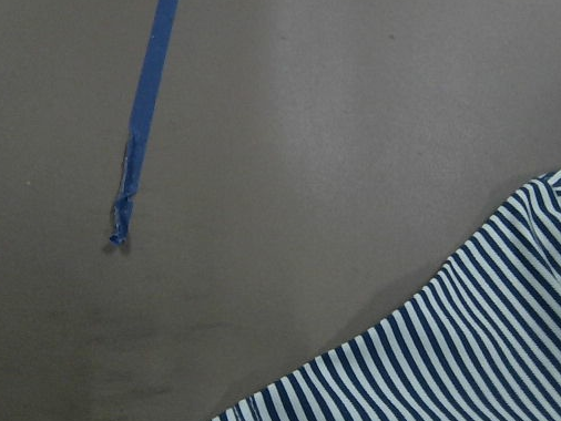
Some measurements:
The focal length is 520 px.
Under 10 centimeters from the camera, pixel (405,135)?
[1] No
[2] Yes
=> 1
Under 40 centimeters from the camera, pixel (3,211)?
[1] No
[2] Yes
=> 2
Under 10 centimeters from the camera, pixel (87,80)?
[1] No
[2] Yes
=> 1
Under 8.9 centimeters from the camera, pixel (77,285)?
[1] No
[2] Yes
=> 1
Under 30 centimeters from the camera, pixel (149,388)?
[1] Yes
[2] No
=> 1
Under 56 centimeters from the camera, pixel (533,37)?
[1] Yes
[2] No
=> 1
